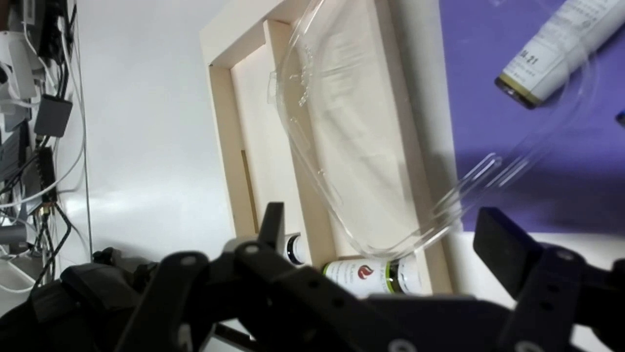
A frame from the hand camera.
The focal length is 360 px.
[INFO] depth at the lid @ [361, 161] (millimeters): 255
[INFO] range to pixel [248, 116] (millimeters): 337
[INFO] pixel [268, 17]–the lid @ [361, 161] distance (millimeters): 134
